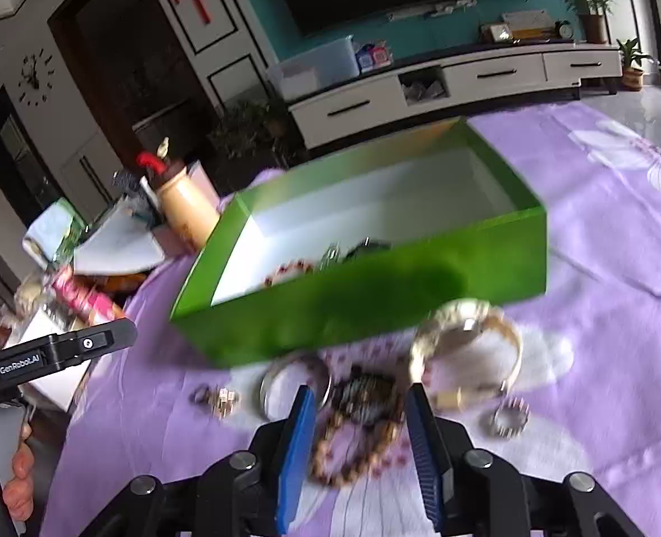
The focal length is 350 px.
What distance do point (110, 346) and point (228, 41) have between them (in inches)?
86.14

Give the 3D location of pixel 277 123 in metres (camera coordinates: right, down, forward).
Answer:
(-0.320, -0.854, 1.895)

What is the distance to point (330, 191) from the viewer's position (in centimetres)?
39.5

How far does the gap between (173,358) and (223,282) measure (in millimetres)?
102

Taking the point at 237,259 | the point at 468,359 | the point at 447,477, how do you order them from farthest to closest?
the point at 237,259 → the point at 468,359 → the point at 447,477

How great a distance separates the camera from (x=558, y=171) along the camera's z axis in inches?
12.41

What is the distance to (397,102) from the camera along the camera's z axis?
169.5 cm

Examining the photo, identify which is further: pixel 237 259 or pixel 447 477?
pixel 237 259

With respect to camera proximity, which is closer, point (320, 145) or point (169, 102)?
point (320, 145)

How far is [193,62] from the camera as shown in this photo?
1.813 meters

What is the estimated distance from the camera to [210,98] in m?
1.975

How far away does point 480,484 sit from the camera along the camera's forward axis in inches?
2.44

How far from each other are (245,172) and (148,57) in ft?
8.842

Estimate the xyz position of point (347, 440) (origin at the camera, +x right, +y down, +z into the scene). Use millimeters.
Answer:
(9, 105, 195)

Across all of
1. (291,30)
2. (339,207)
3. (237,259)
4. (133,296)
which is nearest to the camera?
(237,259)

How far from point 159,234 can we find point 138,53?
387.3 cm

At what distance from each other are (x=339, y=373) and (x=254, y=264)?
20.3cm

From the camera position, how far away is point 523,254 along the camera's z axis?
0.190 meters

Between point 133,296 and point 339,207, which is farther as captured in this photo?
point 133,296

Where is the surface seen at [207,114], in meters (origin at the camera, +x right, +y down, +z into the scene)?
(-1.382, -1.728, 3.431)

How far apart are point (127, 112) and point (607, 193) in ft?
13.770

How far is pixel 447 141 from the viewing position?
0.345 m

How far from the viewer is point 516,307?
0.215 metres
